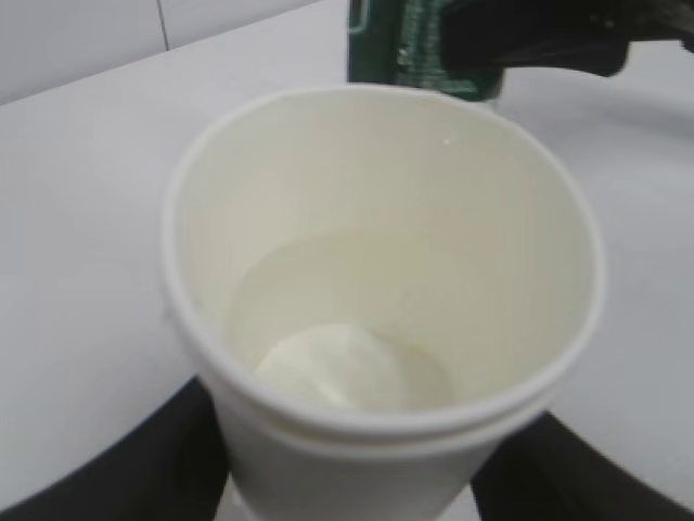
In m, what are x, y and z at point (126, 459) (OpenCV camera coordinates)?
(-0.032, 0.031, 0.078)

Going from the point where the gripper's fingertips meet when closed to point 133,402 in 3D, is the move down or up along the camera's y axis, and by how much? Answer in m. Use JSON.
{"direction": "down", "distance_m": 0.024}

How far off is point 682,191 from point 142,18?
1.399ft

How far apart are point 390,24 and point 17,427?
0.634ft

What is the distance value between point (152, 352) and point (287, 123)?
13.2cm

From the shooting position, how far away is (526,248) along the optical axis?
106mm

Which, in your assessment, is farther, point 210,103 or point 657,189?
point 210,103

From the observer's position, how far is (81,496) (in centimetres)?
6.9

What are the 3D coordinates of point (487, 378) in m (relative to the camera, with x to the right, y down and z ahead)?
(0.032, 0.031, 0.123)

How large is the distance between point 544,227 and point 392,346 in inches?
2.75

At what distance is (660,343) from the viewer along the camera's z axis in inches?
8.81

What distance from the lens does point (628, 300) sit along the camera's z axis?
24.5 cm

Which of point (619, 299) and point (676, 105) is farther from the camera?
point (676, 105)

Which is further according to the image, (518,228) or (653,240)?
(653,240)

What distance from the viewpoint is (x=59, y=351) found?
0.676 feet

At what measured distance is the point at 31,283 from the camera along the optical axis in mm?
235

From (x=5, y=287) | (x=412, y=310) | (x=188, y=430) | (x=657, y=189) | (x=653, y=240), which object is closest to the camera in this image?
(x=188, y=430)

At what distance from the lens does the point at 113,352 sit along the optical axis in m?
0.207

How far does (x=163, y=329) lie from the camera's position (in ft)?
0.713

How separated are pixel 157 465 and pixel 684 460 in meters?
0.178

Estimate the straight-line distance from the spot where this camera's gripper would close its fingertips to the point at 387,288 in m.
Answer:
0.036

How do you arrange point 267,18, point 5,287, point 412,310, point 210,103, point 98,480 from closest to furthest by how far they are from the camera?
1. point 98,480
2. point 412,310
3. point 5,287
4. point 210,103
5. point 267,18

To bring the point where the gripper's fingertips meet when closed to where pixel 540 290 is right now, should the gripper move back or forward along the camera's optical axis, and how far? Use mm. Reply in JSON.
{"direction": "back", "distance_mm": 19}

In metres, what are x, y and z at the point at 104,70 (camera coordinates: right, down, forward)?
(-0.199, -0.142, 0.443)

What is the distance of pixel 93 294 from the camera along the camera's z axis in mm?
231

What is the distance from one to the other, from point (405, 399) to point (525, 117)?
31.4 centimetres

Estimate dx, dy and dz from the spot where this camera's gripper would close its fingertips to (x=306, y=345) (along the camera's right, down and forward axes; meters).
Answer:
(-0.014, -0.001, 0.038)
